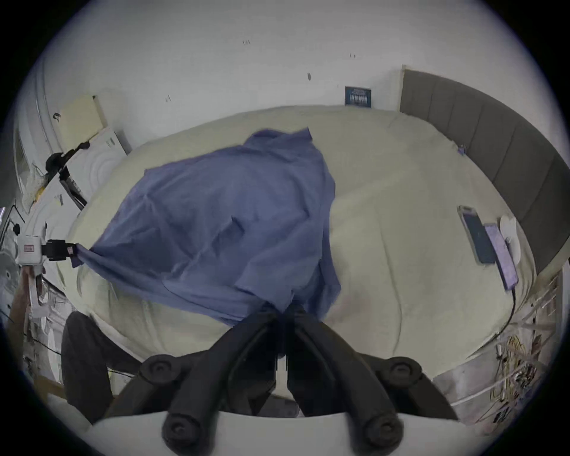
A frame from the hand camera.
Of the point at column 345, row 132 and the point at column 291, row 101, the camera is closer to the point at column 345, row 132.
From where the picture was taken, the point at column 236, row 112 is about 90.5 cm away.
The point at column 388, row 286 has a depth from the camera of 18.9 cm.
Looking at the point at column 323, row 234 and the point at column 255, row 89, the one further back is the point at column 255, row 89.
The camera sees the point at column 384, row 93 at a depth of 72.0 cm.
